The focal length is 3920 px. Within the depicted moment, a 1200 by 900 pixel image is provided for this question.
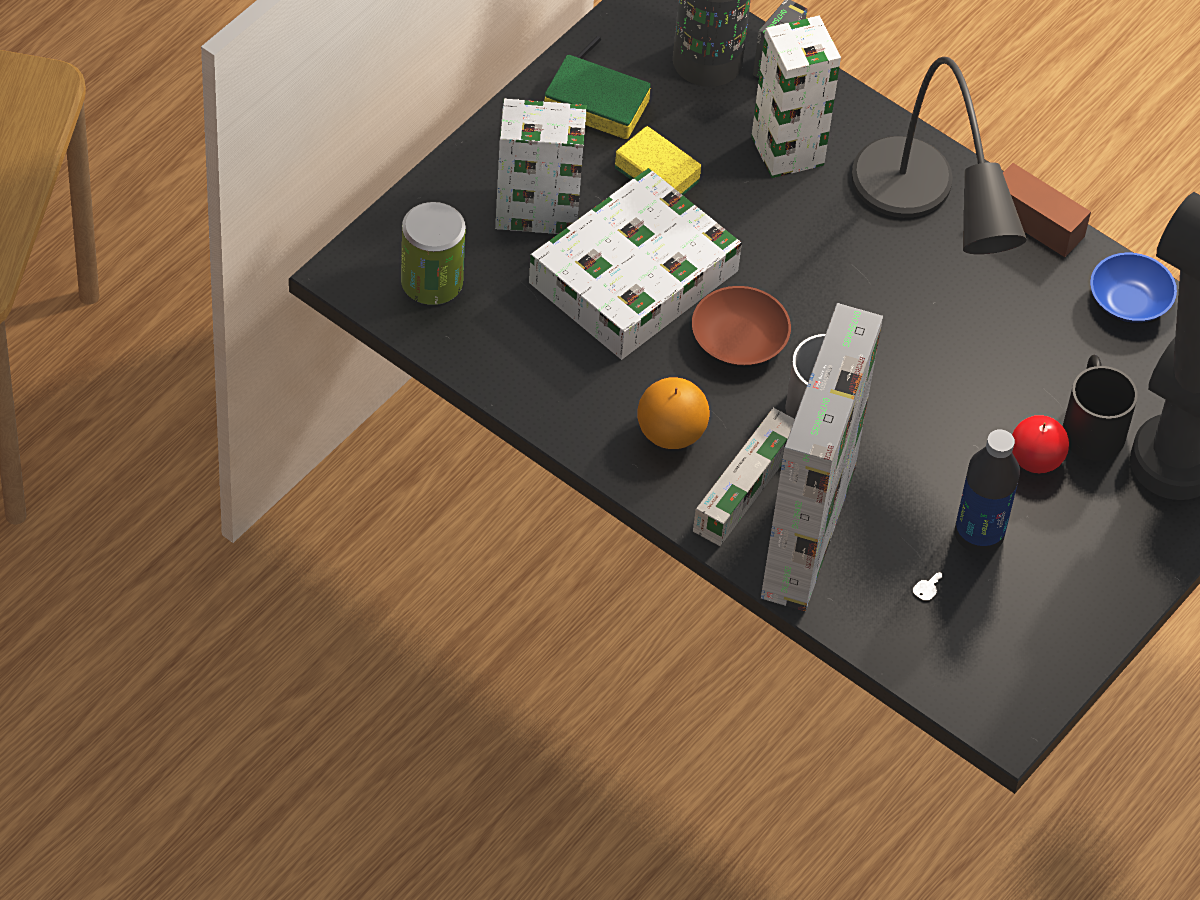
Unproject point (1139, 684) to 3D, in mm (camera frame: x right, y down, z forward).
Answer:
(710, 309, 5155)

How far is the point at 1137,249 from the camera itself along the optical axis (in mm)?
5589

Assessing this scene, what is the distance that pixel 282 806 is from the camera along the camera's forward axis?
16.327ft

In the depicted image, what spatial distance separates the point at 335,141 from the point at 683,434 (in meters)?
0.627

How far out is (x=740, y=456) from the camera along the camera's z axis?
4485mm

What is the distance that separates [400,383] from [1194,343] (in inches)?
56.08

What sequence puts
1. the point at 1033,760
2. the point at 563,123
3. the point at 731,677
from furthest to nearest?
the point at 731,677, the point at 563,123, the point at 1033,760

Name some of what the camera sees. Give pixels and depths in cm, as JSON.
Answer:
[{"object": "box", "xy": [743, 479], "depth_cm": 446.7}, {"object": "mug", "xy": [1099, 411], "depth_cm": 460.4}]

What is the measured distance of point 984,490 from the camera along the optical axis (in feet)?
14.385

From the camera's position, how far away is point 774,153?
4.755 m

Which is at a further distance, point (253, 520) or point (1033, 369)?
point (253, 520)

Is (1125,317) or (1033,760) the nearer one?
(1033,760)

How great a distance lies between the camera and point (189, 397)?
534.5cm

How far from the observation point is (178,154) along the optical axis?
18.358ft

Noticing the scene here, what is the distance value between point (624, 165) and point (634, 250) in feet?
0.547

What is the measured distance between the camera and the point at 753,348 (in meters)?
4.631

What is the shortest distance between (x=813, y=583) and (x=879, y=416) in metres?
0.270

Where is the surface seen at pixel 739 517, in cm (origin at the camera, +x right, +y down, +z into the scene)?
(16.0, 7.7, 448.0)
